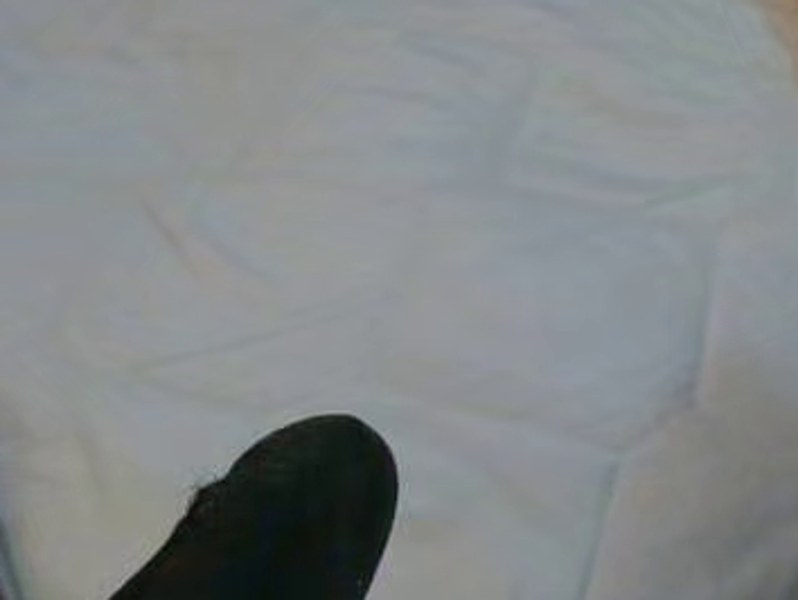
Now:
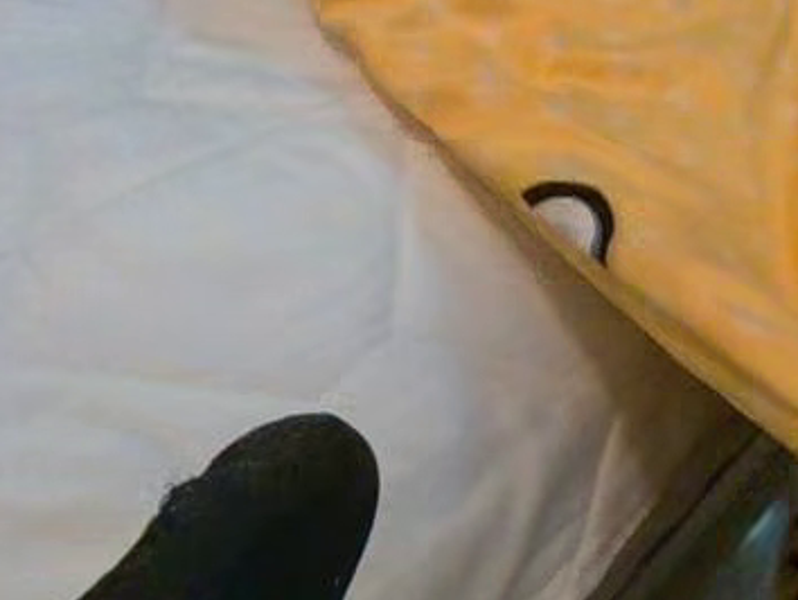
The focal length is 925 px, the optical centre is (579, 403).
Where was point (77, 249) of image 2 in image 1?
[442, 300]
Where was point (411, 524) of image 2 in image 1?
[686, 579]
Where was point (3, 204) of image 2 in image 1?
[389, 256]
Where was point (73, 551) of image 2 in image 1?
[413, 548]
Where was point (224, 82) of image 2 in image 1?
[569, 176]
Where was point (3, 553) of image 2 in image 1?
hidden
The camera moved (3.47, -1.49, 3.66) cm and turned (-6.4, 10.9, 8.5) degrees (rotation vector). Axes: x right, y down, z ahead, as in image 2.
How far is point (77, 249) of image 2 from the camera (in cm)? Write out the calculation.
Match in image 1: (442, 300)
Lens distortion: small
Corrected for the turn = (442, 300) rotated by (6.4, -10.9, -8.5) degrees = (228, 222)
Shift in x = 228 − 77 = 151 px
Pixels from centre = 228 − 579 = -351 px
Depth = (focal length × move right − pixels from centre × move ahead) / shift = (925 × 3.47 − (-351) × 3.66) / 151 = (3209.75 − (-1284.66)) / 151 = 4494.41 / 151 = 29.8 cm
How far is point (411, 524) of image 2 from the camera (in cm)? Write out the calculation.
Match in image 1: (686, 579)
Lens distortion: small
Corrected for the turn = (686, 579) rotated by (6.4, -10.9, -8.5) degrees = (526, 469)
Shift in x = 526 − 411 = 115 px
Pixels from centre = 526 − 579 = -53 px
Depth = (focal length × move right − pixels from centre × move ahead) / shift = (925 × 3.47 − (-53) × 3.66) / 115 = (3209.75 − (-193.98)) / 115 = 3403.73 / 115 = 29.6 cm
